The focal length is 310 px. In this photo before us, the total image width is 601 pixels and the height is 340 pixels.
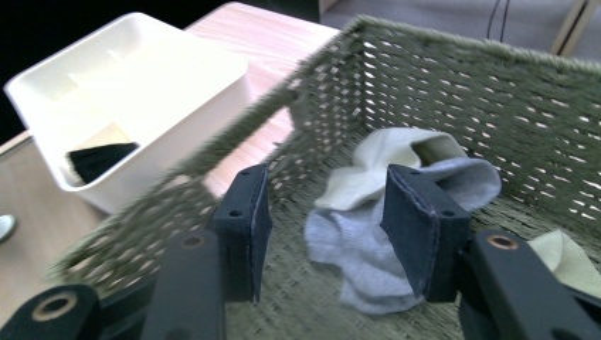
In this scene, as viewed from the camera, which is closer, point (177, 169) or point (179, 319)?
point (179, 319)

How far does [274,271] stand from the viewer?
243 millimetres

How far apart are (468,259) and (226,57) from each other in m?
0.33

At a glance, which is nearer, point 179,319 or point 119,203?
point 179,319

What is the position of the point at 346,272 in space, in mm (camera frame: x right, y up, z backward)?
(34, -75, -223)

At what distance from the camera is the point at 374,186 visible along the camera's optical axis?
0.23 metres

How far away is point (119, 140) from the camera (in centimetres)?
35.0

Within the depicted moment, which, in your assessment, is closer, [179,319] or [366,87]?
[179,319]

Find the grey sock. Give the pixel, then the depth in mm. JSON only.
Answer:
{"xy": [369, 255], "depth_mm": 219}

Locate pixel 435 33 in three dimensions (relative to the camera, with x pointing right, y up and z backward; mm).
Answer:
(92, 92, -205)

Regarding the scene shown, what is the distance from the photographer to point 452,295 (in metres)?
0.07

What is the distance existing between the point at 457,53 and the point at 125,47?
46.4 cm

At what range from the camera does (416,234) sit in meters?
0.08

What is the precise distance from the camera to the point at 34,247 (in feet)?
1.03

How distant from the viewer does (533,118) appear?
19.6 centimetres

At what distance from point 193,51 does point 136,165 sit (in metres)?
0.20

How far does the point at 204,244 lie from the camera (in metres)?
0.07

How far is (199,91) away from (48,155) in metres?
0.18
